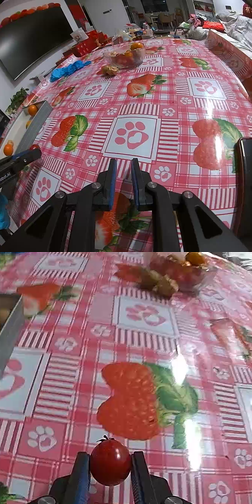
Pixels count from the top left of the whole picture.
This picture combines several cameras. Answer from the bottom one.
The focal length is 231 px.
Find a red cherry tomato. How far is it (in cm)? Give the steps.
Position in the image: (110, 467)
Opposite edges: (95, 447), (126, 478)
Size in pixels = √((126 − 95)² + (478 − 447)²) = 44 px
True size ≈ 2.3 cm
Distance from the camera = focal length × true size ÷ size in pixels = 231 × 2.3 ÷ 44 = 12.1 cm
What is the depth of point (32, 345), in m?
0.198
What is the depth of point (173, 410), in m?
0.180
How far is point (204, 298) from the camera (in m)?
0.323
